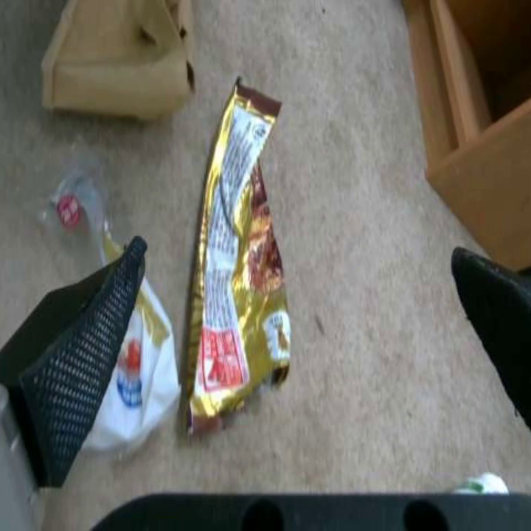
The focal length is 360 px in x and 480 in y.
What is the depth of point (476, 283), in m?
0.11
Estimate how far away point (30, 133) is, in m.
0.20
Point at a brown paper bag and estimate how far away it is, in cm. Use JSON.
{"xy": [115, 58], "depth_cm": 21.1}
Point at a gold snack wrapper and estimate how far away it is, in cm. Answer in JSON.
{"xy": [240, 257], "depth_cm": 27.3}
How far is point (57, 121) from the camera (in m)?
0.22
